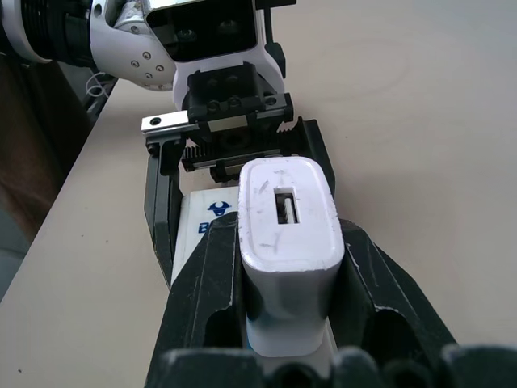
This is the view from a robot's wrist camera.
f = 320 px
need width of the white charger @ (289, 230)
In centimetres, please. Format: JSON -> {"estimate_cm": 2.2}
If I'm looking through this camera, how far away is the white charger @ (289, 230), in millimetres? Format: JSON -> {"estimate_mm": 73}
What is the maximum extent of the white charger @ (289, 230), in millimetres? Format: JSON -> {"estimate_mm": 57}
